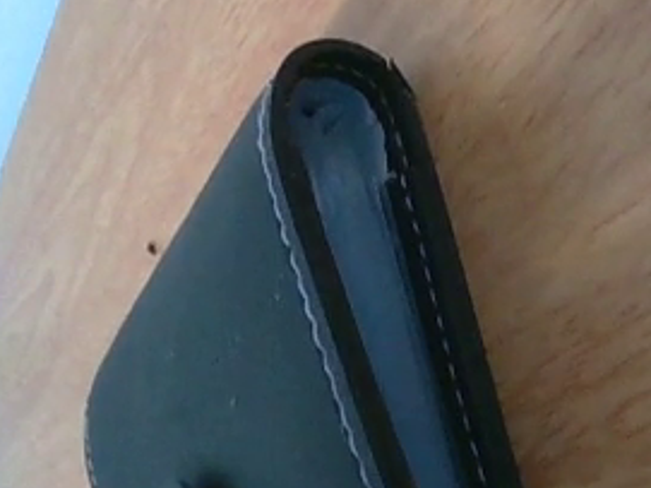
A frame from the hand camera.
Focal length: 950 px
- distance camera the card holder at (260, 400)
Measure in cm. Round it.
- ~11 cm
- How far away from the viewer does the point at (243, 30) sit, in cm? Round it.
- ~17 cm
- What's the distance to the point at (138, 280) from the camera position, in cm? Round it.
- ~23 cm
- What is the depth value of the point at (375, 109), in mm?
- ~111 mm
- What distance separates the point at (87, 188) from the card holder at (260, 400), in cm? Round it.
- ~17 cm
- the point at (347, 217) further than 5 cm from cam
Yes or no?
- yes
